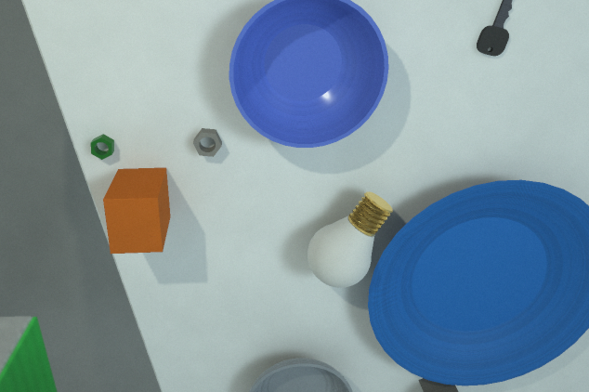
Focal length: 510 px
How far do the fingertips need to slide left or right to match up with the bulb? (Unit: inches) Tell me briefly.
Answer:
2.2 in right, more or less.
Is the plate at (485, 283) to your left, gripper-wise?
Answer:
no
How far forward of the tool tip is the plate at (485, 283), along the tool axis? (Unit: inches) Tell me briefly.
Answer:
12.1 in forward.
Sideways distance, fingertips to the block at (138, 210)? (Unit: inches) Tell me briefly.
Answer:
3.9 in left, more or less.
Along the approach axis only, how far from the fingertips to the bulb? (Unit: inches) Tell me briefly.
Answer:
Around 10.5 in to go.
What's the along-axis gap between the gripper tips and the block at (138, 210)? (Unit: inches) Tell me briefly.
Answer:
The block at (138, 210): 9.8 in.
